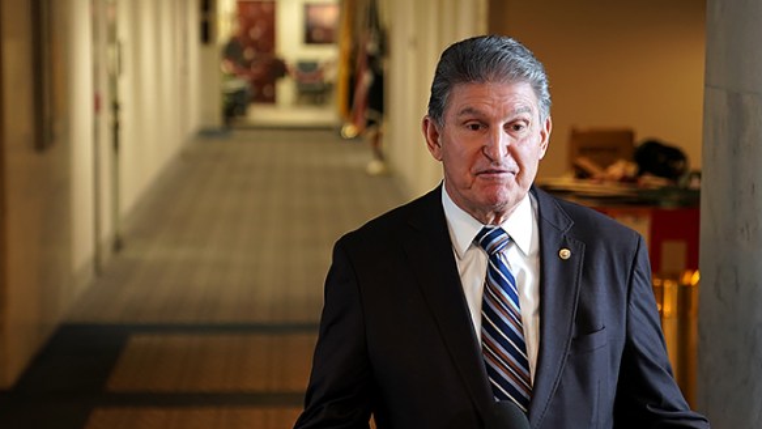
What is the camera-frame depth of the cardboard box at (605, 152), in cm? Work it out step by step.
Edge pixels: (568, 152), (633, 152)
Physical span across the line of sight ≈ 36.0 cm
Apparent span = 633 − 568 = 65 px
Focal length ≈ 1680 px
Distance = focal length × physical span / apparent span = 1680 × 36.0 / 65 = 930.5 cm
